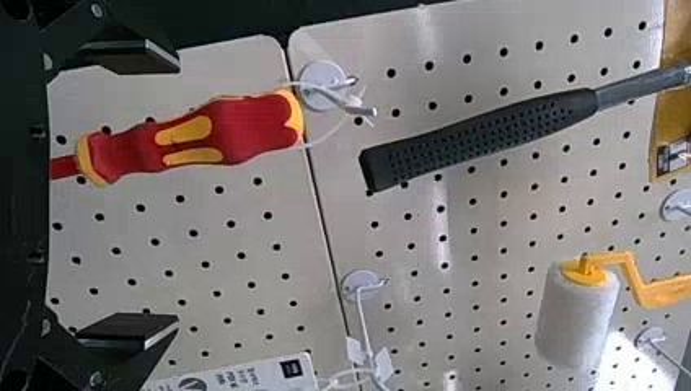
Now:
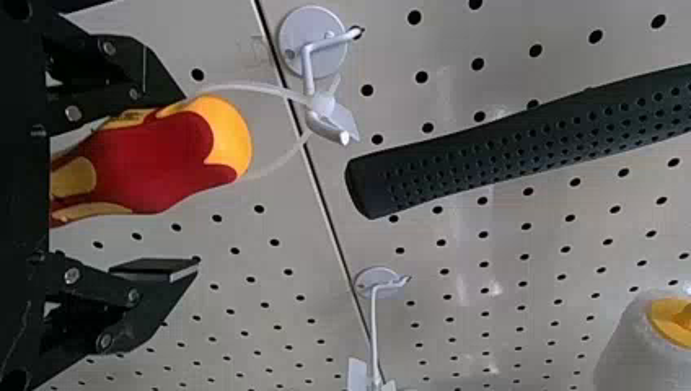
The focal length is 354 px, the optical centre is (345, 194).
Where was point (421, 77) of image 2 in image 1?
[395, 113]
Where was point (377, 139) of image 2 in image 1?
hidden
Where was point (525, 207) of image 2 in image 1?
[471, 215]
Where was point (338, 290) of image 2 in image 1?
[326, 295]
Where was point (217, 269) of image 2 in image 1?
[223, 276]
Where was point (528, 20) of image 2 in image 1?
[462, 79]
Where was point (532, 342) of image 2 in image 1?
[487, 342]
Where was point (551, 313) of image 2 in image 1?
[500, 311]
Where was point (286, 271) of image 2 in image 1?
[283, 275]
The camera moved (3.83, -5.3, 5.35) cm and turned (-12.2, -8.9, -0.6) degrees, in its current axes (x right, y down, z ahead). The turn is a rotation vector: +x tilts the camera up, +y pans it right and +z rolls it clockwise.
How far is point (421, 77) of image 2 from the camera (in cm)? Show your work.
Match in image 1: (395, 113)
Lens distortion: small
Without the rotation = (395, 113) rotated by (12.2, 8.9, 0.6) degrees = (461, 24)
Parallax in y = 24 - 77 = -53 px
Pixels from centre = 24 - 194 = -170 px
Depth = (focal length * move down - pixels from centre * move ahead) / parallax = (354 * (-5.3) - (-170) * 5.35) / (-53) = (-1876.2 - (-909.5)) / (-53) = -966.7 / (-53) = 18.2 cm
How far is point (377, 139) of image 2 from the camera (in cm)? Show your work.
Match in image 1: hidden, so can't triangulate
Depth ~ 20.8 cm
